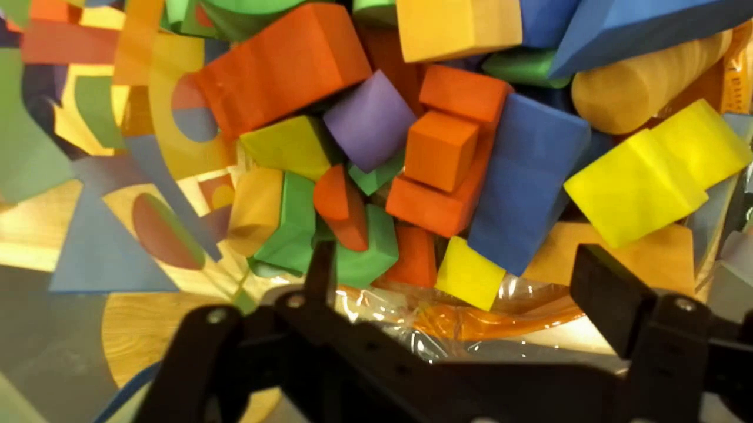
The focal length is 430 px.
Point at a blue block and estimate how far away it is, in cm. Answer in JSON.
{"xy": [542, 140], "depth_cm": 19.1}
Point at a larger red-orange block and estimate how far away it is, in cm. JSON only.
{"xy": [302, 60], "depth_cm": 18.9}
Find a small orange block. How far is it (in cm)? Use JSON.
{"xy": [414, 269], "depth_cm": 26.1}
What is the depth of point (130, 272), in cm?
14.7
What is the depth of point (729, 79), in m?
0.214
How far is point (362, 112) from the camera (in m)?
0.200
